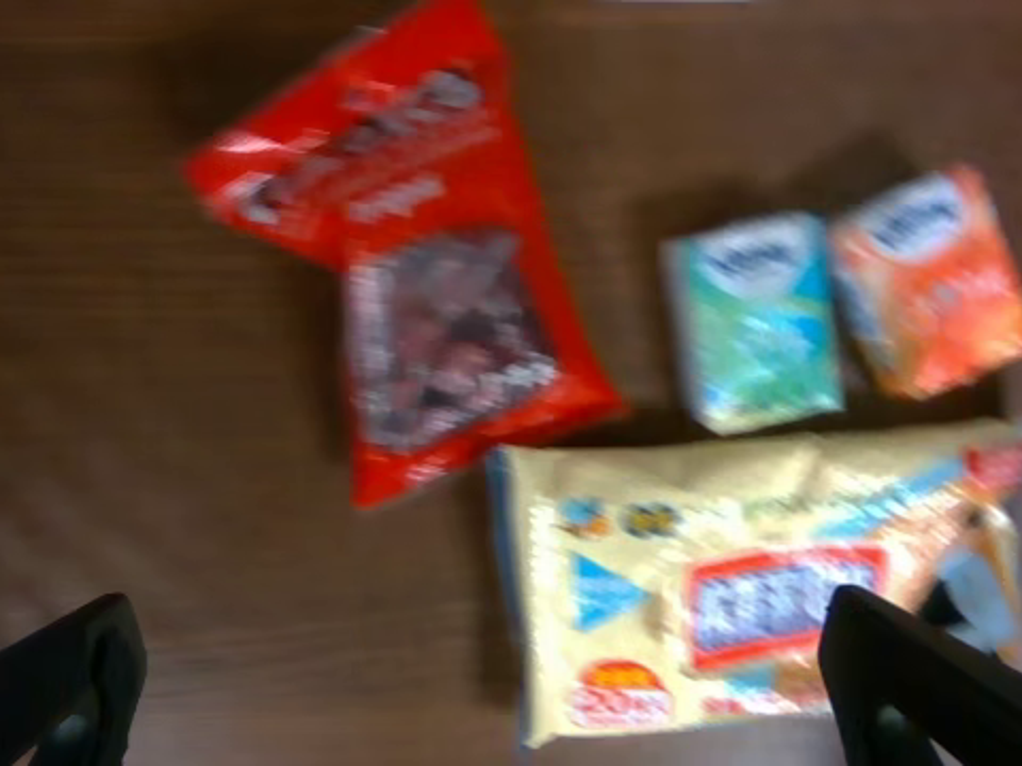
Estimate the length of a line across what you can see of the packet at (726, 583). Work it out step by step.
Actual size: about 21.2 cm
Edges: (510, 597), (1013, 565)
Apparent size = sqrt((1013 - 510)^2 + (597 - 565)^2) = 504 px
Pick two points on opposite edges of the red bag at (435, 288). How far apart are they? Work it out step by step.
Actual size: about 14.3 cm
Edges: (321, 64), (512, 440)
Apparent size = sqrt((512 - 321)^2 + (440 - 64)^2) = 422 px
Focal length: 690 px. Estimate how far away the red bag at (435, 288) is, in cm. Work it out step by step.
Depth = focal length * actual size / apparent size = 690 * 14.3 / 422 = 23.4 cm
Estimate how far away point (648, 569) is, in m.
0.262
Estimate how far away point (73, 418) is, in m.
0.280
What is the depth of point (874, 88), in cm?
27.0
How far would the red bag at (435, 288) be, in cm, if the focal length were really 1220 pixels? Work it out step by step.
Depth = focal length * actual size / apparent size = 1220 * 14.3 / 422 = 41.3 cm
